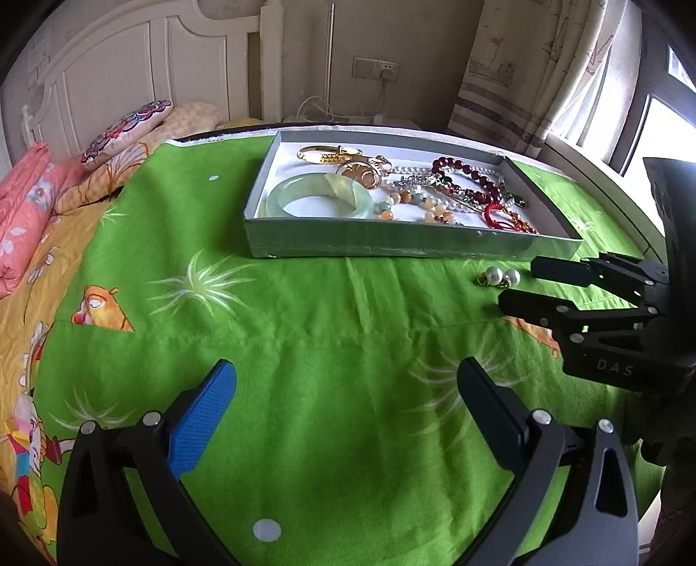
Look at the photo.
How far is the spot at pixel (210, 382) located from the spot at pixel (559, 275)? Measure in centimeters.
Estimated: 23.2 cm.
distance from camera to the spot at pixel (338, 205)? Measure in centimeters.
The camera is 20.8 cm from the spot at pixel (338, 205).
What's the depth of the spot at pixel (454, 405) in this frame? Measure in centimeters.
I'd estimate 11.8 cm.
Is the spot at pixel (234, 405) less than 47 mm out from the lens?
Nope.
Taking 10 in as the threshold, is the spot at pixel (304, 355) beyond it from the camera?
Nope.
